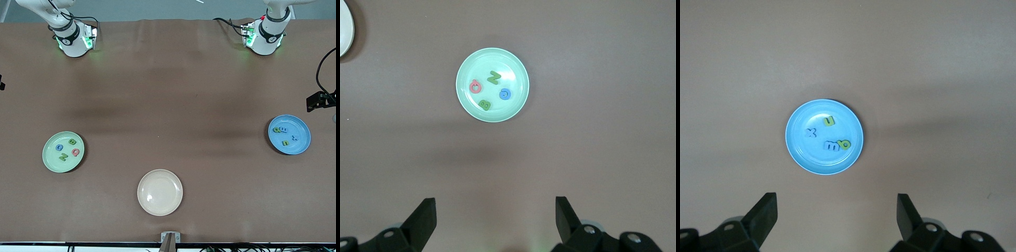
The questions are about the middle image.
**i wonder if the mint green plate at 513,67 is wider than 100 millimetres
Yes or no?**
Yes

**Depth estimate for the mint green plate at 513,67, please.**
Estimated at 55.5 centimetres.

